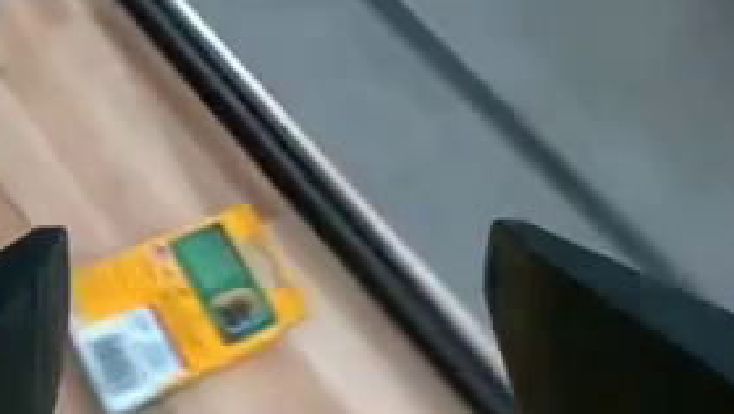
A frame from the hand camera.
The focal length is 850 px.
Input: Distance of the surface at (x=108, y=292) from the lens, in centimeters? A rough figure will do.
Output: 40 centimeters
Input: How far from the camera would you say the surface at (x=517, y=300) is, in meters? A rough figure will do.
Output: 0.10 meters
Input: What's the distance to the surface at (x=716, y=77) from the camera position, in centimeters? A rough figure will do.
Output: 224 centimeters
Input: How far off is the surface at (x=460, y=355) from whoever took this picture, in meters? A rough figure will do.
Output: 0.46 meters
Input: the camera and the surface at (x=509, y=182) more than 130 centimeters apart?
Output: Yes
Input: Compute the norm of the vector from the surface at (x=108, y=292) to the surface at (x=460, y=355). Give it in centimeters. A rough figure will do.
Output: 18 centimeters
